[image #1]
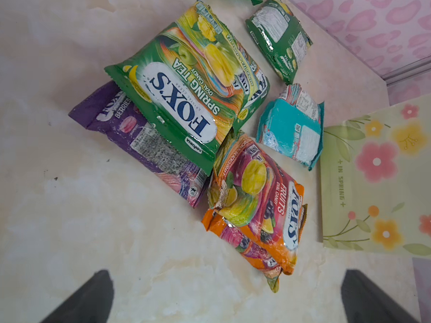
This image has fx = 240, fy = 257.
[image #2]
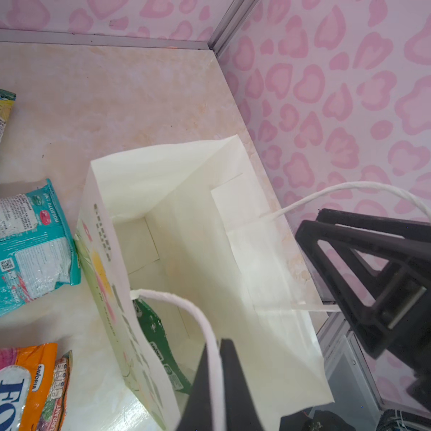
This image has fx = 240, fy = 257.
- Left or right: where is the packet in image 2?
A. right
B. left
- B. left
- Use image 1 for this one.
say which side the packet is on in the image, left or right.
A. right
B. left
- A. right
